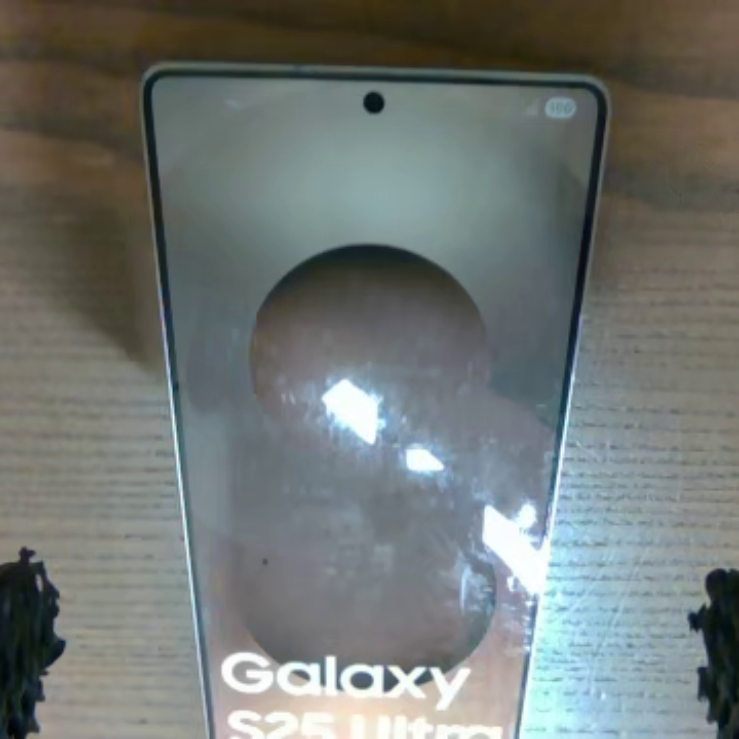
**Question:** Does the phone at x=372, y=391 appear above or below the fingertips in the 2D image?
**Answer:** Above.

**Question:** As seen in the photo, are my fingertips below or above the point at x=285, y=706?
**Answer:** Above.

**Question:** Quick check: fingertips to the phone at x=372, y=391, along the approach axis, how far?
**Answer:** 4.3 centimeters.

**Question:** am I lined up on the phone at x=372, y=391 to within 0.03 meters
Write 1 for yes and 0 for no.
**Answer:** 1

